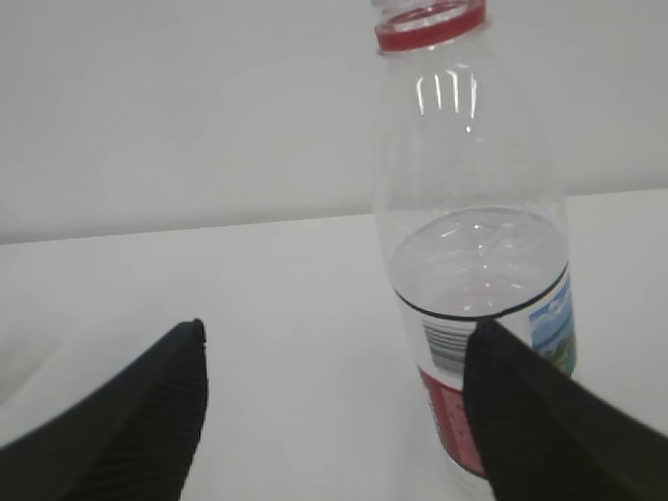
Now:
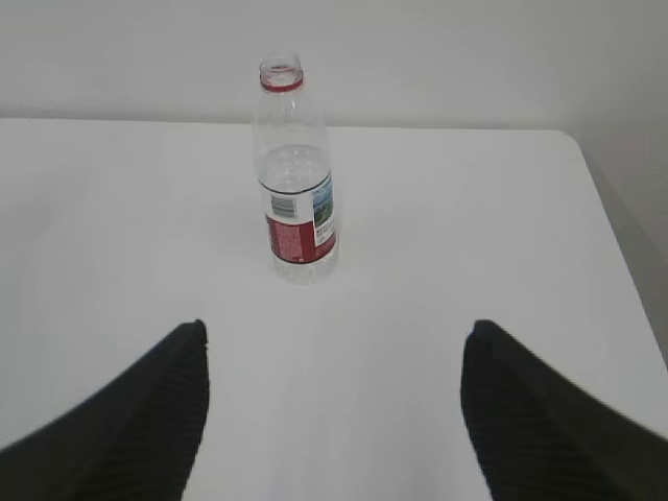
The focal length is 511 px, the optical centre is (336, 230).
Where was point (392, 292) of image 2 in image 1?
out of view
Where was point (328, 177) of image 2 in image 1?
[563, 277]
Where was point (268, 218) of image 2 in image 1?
[426, 377]
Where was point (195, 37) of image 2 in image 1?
[327, 115]
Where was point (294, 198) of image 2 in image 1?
hidden
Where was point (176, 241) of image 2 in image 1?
[283, 409]
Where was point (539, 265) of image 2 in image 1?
out of view
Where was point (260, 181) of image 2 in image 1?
[398, 292]
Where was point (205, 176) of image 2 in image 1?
[337, 299]
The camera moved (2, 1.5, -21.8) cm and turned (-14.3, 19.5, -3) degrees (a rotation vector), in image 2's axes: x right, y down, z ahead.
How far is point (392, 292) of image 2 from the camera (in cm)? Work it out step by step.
Same point in image 1: out of view, so can't triangulate
Estimated depth: about 45.8 cm
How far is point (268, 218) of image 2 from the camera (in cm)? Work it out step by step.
Same point in image 1: (426, 377)
Lens distortion: small
Without the rotation = (426, 377) rotated by (14.3, -19.5, 3) degrees = (245, 244)
Shift in y = 244 - 218 = 26 px
Pixels from centre = 244 - 230 = 14 px
Depth = (focal length * move down - pixels from centre * move ahead) / shift = (511 * 1.5 - 14 * (-21.8)) / 26 = (766.5 - (-305.2)) / 26 = 1071.7 / 26 = 41.2 cm
